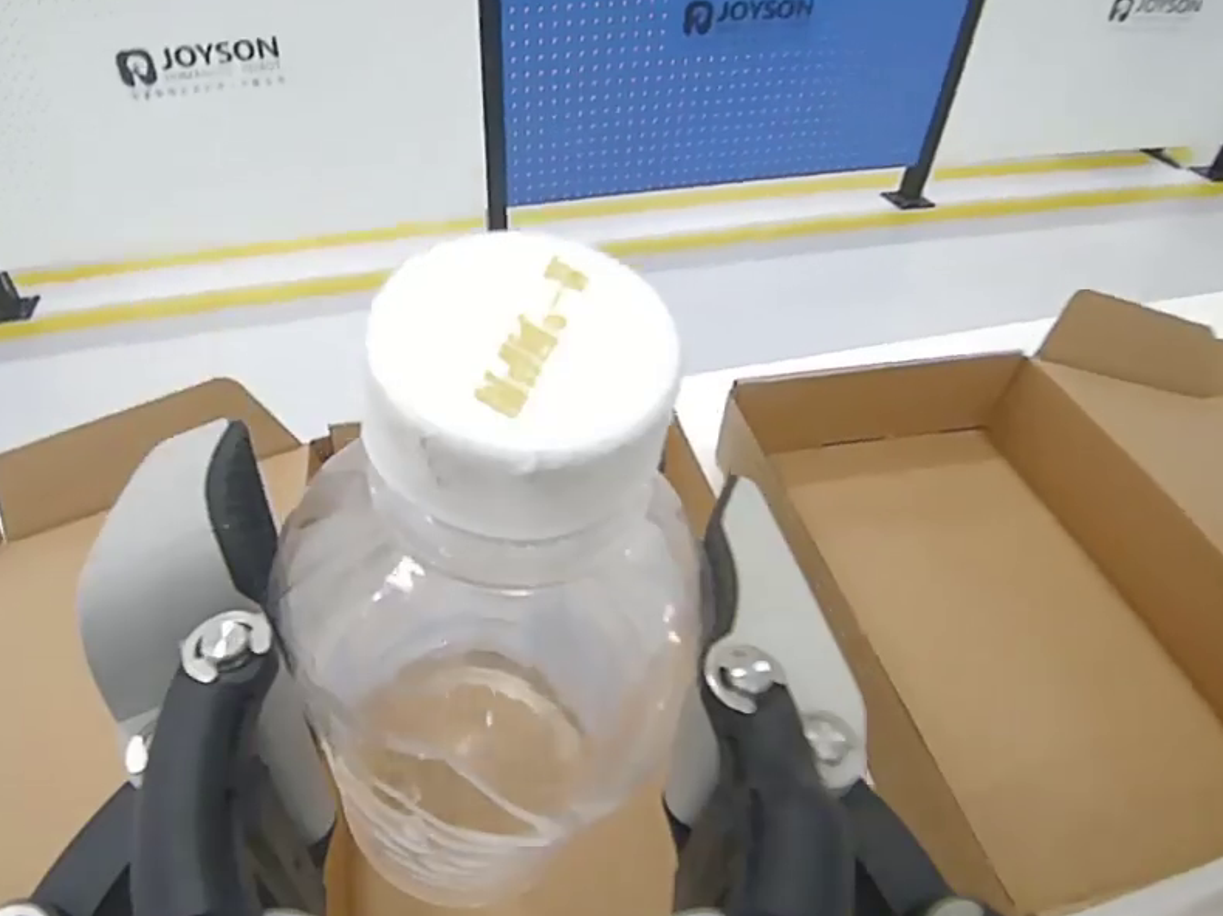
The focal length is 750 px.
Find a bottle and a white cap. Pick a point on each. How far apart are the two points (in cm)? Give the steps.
Bottle: pixel (483, 598), depth ≈ 9.3 cm
White cap: pixel (517, 359), depth ≈ 7.9 cm
Difference in the image plane ≈ 2.8 cm
Depth difference = 9.3 - 7.9 = 1.4 cm
Straight-line distance = √(difference in the image plane² + depth difference²) = √(2.8² + 1.4²) = 3.1 cm
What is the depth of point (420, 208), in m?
2.29
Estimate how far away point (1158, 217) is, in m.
2.67
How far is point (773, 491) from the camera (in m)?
0.42
